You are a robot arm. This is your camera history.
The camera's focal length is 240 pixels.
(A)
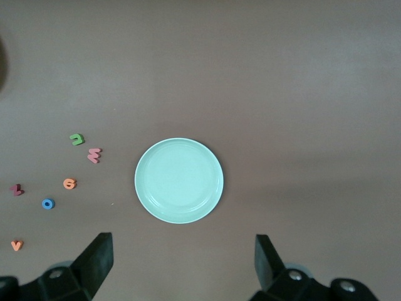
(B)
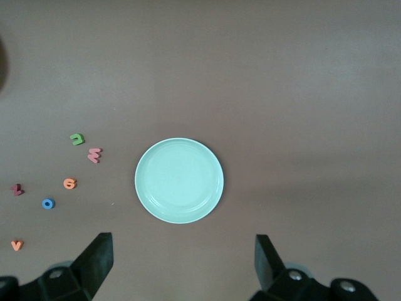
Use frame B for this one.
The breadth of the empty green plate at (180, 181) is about 199mm.
